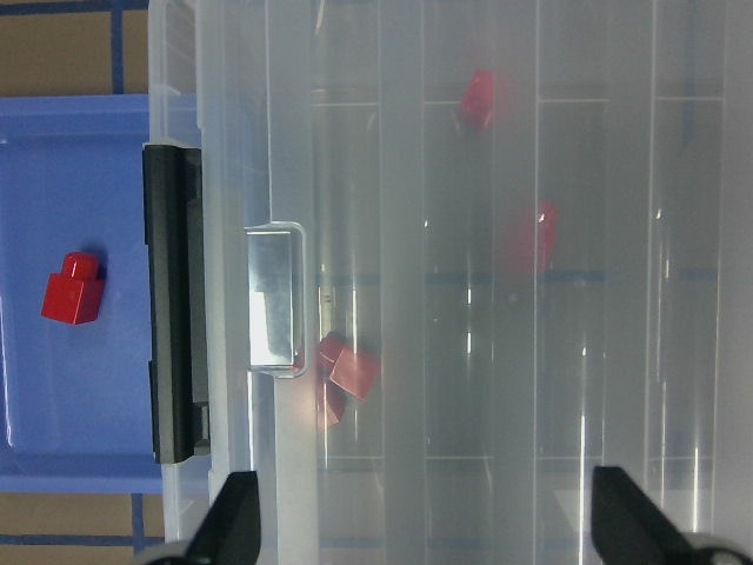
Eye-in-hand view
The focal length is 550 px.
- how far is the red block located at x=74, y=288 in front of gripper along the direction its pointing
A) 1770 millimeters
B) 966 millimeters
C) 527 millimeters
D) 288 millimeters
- D
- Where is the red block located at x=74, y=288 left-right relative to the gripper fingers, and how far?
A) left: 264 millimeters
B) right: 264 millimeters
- A
